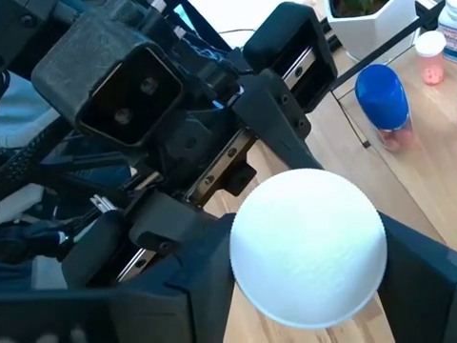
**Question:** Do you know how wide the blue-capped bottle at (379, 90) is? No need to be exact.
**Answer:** About 4 cm across.

